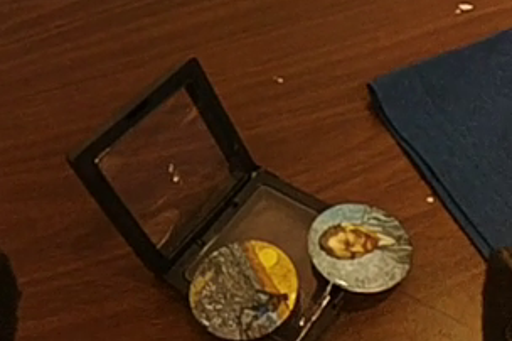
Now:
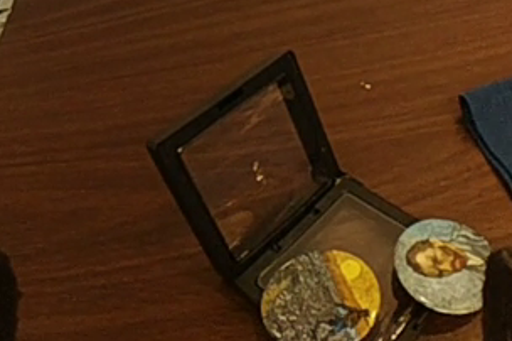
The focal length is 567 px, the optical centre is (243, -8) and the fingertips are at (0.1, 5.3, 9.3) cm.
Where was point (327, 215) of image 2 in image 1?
[246, 207]
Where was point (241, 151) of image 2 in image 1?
[159, 154]
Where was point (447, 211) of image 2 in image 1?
[358, 195]
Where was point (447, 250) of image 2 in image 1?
[359, 233]
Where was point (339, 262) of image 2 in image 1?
[257, 251]
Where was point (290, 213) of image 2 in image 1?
[210, 208]
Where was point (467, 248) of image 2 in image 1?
[378, 230]
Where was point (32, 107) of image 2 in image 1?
out of view
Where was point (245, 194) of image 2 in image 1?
[169, 194]
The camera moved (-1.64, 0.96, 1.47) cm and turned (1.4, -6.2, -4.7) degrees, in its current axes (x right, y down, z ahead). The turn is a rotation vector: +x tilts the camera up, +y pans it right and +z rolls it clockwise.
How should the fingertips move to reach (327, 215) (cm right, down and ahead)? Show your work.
Same point in image 1: (246, 207)
Lens distortion: too large to triangulate
Depth by eye: about 22.2 cm
Right of the camera: about 3.5 cm
Down from the camera: about 9.2 cm
Offset = (right, down, depth) - fingertips = (3.5, 9.2, 22.2) - (0.1, 5.3, 9.3) = (3.4, 3.9, 12.9) cm
Between the fingers? no
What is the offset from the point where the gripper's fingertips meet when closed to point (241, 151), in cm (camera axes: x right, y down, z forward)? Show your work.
Same point in image 1: (159, 154)
Lens distortion: too large to triangulate
Depth by eye: about 21.2 cm
Right of the camera: about -0.1 cm
Down from the camera: about 6.1 cm
Offset = (right, down, depth) - fingertips = (-0.1, 6.1, 21.2) - (0.1, 5.3, 9.3) = (-0.2, 0.8, 11.9) cm
Between the fingers? no
